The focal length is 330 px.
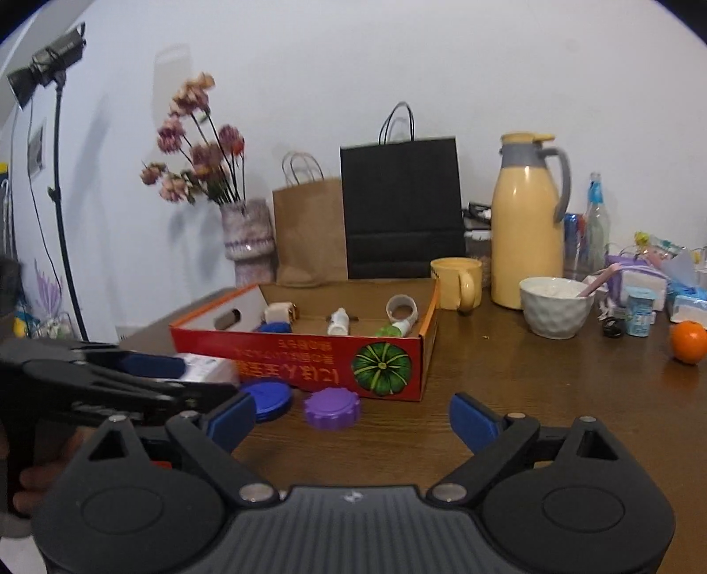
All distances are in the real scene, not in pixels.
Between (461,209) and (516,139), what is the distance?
192 millimetres

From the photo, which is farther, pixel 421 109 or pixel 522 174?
pixel 421 109

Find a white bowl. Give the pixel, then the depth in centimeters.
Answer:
[555,307], 37.3 centimeters

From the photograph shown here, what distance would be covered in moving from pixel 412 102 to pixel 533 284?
0.516 metres

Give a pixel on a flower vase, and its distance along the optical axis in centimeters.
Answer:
(248, 239), 76.7 centimeters

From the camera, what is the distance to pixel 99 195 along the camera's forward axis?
3.353 ft

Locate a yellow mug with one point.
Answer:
[458,283]

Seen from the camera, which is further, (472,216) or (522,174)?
(472,216)

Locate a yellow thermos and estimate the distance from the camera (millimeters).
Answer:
(526, 221), 469 millimeters

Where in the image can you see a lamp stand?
(57,176)

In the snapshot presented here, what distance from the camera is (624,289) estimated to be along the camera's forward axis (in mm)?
405

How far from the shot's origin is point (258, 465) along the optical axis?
0.815ft

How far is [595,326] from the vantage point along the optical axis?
421mm

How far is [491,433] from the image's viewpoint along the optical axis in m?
0.095

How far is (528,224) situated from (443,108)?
385mm

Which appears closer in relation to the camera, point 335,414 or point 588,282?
point 335,414

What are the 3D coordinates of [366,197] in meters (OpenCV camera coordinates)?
(0.025, -0.257, 0.664)

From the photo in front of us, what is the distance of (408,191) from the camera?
63.1 cm

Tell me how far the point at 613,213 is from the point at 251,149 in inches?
38.18

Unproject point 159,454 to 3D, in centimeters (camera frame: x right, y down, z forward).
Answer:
(-5.5, 3.8, 7.5)

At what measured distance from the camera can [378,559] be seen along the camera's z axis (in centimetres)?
4.0

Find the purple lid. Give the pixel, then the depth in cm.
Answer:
(332, 409), 29.2 cm

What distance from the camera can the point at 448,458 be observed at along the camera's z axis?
0.781ft
